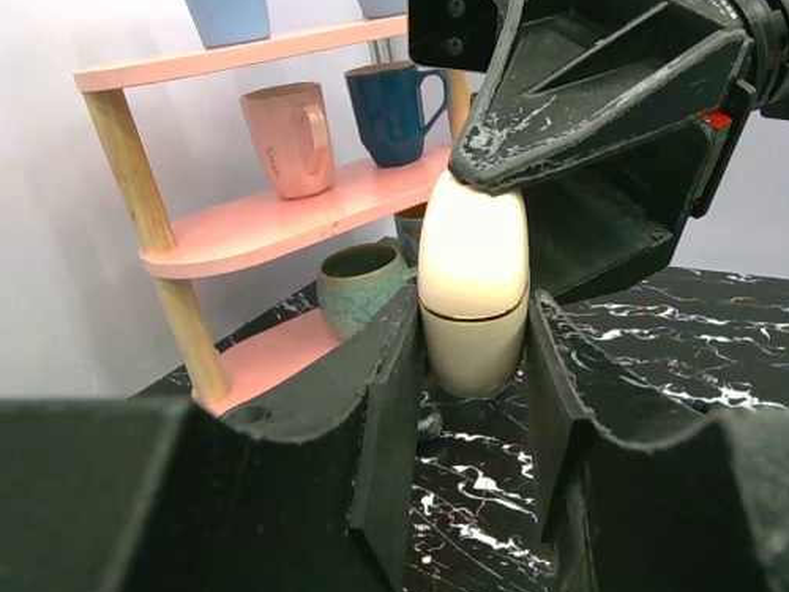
How far away does the cream charging case sit from the point where this was shot in centimeters?
Estimated at 12.1cm.
How wide should I open the fingers to get around the cream charging case in centimeters?
Somewhere near 2.2cm.
From the image, estimate how long the cream charging case really is. Answer in centimeters.
4.3cm.
